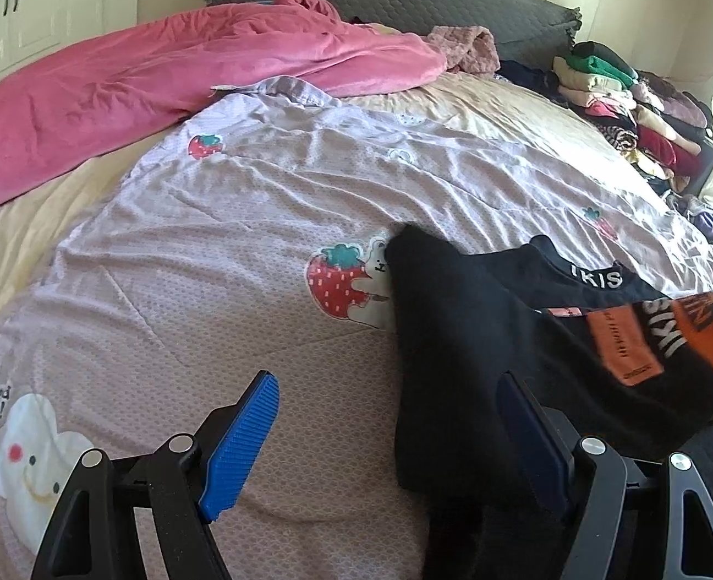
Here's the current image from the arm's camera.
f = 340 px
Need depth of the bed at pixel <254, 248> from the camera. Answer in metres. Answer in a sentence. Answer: Relative to the camera, the bed at pixel <254, 248> sits at a depth of 0.268 m.
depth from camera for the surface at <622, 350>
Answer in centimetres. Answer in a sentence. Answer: Along the camera's viewing axis, the surface at <622, 350> is 17.2 cm out.
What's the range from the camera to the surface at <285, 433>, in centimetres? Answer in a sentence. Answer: The surface at <285, 433> lies at roughly 17.4 cm from the camera.
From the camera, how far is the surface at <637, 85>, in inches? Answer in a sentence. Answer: The camera is separated from the surface at <637, 85> by 41.1 in.
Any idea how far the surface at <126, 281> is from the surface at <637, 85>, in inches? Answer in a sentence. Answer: distance from the surface at <126, 281> to the surface at <637, 85> is roughly 82.4 in
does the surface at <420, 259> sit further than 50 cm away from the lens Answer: no
